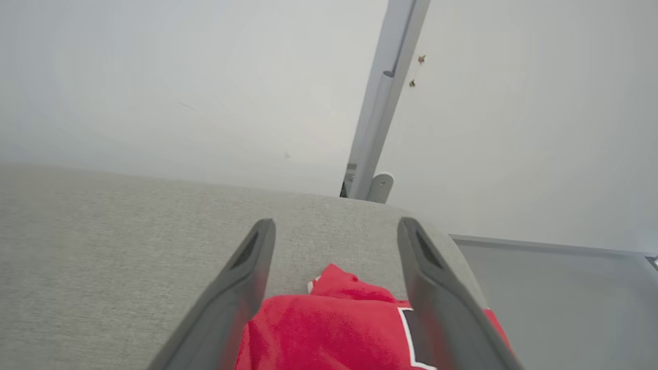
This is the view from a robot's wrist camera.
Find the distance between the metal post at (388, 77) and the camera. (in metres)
0.458
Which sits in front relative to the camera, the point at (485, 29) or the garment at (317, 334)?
garment at (317, 334)
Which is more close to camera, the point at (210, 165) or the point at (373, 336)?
point at (373, 336)
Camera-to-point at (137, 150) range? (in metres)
0.447
